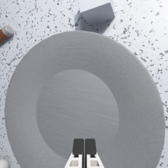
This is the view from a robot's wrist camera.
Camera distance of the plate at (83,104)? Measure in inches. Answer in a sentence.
The estimated depth of the plate at (83,104) from the camera is 7.5 inches.
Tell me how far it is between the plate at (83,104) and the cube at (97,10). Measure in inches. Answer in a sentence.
A straight line from the plate at (83,104) to the cube at (97,10) would be 4.7 inches long.
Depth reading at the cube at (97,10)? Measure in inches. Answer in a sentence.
The depth of the cube at (97,10) is 6.3 inches.
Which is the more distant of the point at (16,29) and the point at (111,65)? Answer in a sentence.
Out of the point at (16,29) and the point at (111,65), the one further from the camera is the point at (16,29).
